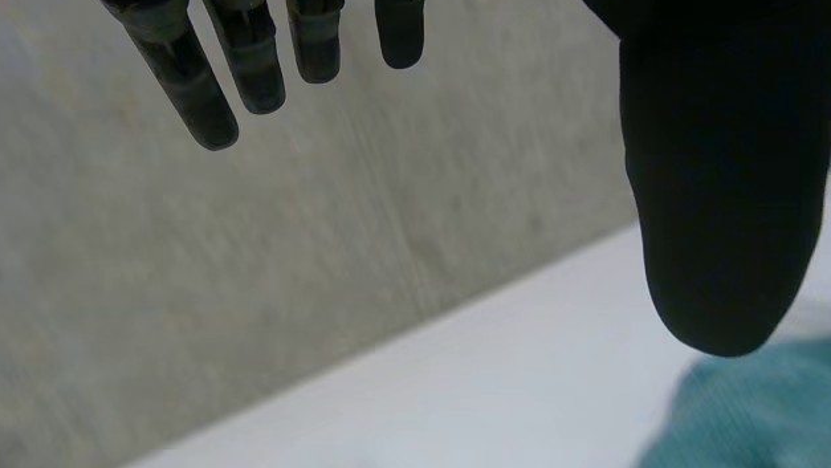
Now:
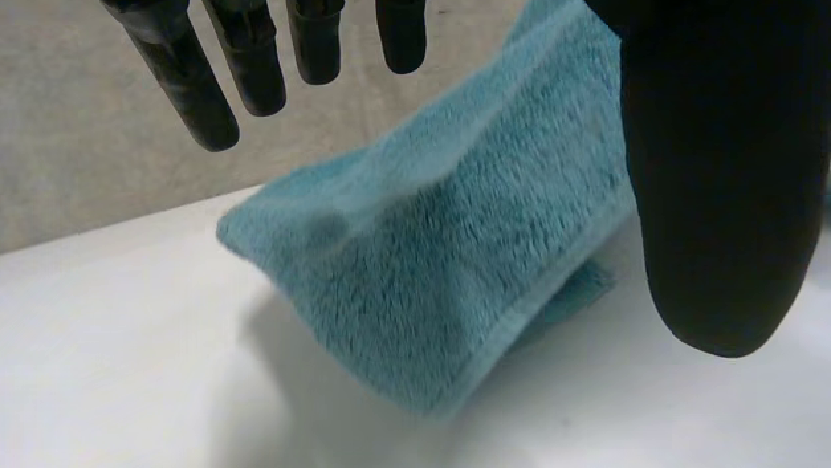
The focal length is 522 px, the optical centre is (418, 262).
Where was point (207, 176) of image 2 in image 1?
[258, 355]
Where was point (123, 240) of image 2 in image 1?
[190, 448]
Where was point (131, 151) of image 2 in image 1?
[183, 345]
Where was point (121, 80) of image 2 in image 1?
[169, 280]
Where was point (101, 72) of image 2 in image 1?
[149, 276]
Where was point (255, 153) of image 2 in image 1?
[303, 324]
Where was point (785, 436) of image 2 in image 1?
out of view
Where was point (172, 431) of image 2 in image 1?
out of view
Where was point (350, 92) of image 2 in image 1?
[388, 249]
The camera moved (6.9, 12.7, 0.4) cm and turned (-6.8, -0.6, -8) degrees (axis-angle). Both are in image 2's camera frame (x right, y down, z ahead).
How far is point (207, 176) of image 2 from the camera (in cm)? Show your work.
In image 1: (258, 355)
Lens distortion: small
Corrected for the turn = (258, 355) rotated by (6.8, 0.6, 8) degrees = (259, 270)
Disparity in y = 270 − 176 = 94 px
Pixels from centre = 270 − 262 = 8 px
Depth = (focal length × move down − pixels from centre × move ahead) ÷ disparity = (522 × 12.7 − 8 × 0.4) ÷ 94 = (6629.4 − 3.2) ÷ 94 = 6626.2 ÷ 94 = 70.5 cm
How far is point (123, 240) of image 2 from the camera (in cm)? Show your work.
In image 1: (190, 448)
Lens distortion: small
Corrected for the turn = (190, 448) rotated by (6.8, 0.6, 8) degrees = (185, 349)
Disparity in y = 349 − 240 = 109 px
Pixels from centre = 349 − 262 = 87 px
Depth = (focal length × move down − pixels from centre × move ahead) ÷ disparity = (522 × 12.7 − 87 × 0.4) ÷ 109 = (6629.4 − 34.8) ÷ 109 = 6594.6 ÷ 109 = 60.5 cm
